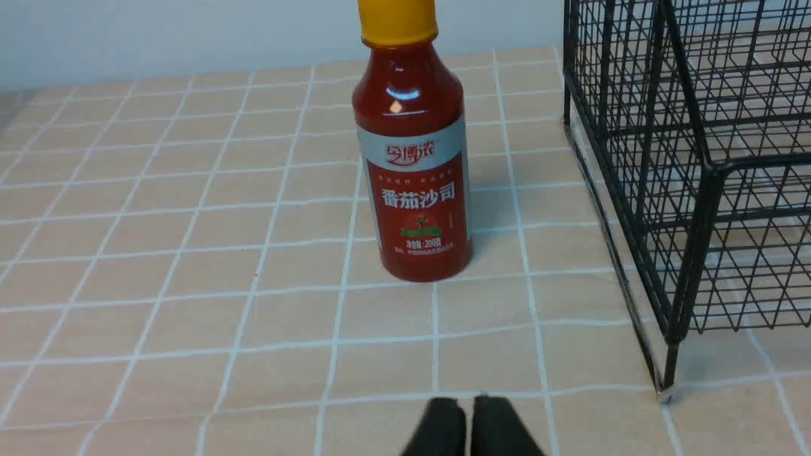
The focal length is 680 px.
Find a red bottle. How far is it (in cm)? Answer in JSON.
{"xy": [409, 94], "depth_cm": 28.2}
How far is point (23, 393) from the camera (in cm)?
31.0
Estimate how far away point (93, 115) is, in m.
0.522
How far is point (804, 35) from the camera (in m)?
0.533
